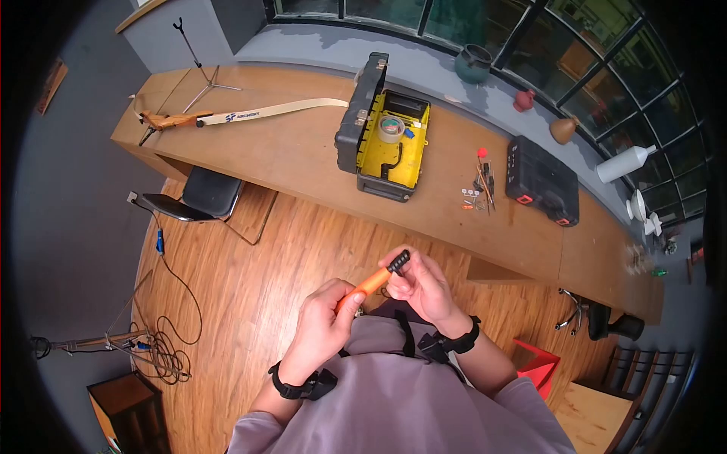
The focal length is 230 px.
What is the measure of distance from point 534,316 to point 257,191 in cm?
253.7

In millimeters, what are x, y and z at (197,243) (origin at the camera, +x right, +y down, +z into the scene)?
(-1248, 79, 1396)

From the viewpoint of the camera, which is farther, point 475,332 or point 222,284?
point 222,284

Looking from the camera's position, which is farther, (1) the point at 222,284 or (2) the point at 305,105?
(1) the point at 222,284

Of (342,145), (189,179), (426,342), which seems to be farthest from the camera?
(189,179)

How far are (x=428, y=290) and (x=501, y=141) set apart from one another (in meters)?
0.865

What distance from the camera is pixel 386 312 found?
634 millimetres

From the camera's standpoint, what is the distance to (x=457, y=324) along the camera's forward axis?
1.031ft

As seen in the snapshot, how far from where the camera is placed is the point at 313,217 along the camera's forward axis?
1520 millimetres

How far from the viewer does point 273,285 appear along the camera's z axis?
4.709 ft

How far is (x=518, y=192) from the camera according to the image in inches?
28.53

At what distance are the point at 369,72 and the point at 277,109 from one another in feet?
1.309

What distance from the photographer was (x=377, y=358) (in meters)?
0.356

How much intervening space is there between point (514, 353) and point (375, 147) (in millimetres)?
2069

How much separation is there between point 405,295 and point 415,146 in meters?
0.626

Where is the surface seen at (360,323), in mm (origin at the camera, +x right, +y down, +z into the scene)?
(-13, 218, 531)

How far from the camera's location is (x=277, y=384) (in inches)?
10.87

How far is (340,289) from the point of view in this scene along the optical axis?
12.63 inches

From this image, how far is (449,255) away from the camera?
155.6 centimetres

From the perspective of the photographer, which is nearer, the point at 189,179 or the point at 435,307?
the point at 435,307

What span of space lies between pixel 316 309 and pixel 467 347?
25.1 cm

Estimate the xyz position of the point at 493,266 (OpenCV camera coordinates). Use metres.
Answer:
(0.934, 0.247, 1.524)

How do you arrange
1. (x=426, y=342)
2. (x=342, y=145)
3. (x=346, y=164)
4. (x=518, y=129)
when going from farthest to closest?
1. (x=518, y=129)
2. (x=346, y=164)
3. (x=342, y=145)
4. (x=426, y=342)
